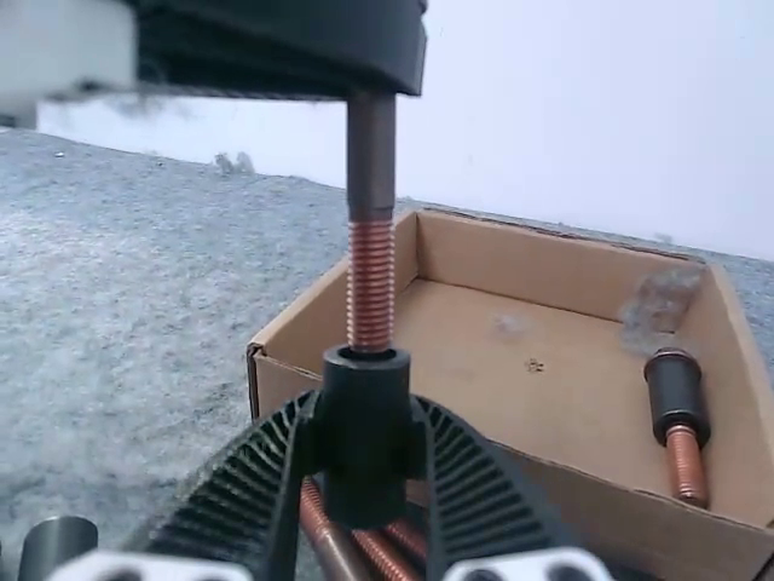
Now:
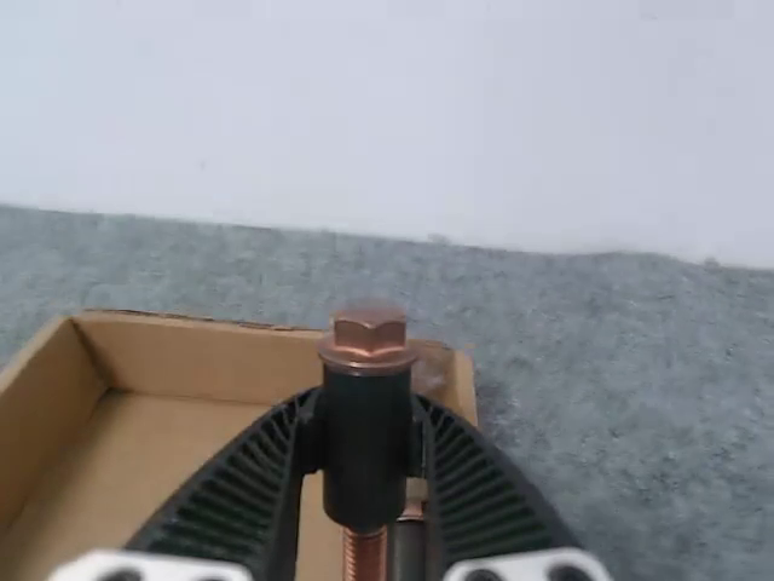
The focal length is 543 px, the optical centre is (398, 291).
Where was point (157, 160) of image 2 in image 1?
[444, 151]
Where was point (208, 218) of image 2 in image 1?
[468, 201]
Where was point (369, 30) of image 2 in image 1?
[642, 59]
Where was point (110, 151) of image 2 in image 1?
[412, 142]
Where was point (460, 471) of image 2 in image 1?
on the gripper
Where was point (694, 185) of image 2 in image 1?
out of view
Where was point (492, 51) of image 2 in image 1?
[743, 80]
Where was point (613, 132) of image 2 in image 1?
out of view
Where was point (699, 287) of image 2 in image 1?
out of view
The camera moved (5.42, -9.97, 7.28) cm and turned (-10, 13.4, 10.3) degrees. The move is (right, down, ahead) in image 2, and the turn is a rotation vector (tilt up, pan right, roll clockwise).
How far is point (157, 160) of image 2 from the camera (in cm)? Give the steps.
Same point in image 1: (444, 151)
Lens distortion: small
Without the rotation = (444, 151) rotated by (10, -13.4, -10.3) degrees = (278, 47)
Disparity in x = 278 - 157 = 121 px
Pixels from centre = 278 - 398 = -120 px
Depth = (focal length · move right - pixels from centre · move ahead) / disparity = (543 · 5.42 - (-120) · 7.28) / 121 = (2943.06 - (-873.6)) / 121 = 3816.66 / 121 = 31.5 cm
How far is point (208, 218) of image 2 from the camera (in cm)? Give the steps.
Same point in image 1: (468, 201)
Lens distortion: small
Without the rotation = (468, 201) rotated by (10, -13.4, -10.3) degrees = (314, 100)
Disparity in y = 100 - 218 = -118 px
Pixels from centre = 100 - 291 = -191 px
Depth = (focal length · move down - pixels from centre · move ahead) / disparity = (543 · (-9.97) - (-191) · 7.28) / (-118) = (-5413.71 - (-1390.48)) / (-118) = -4023.23 / (-118) = 34.1 cm
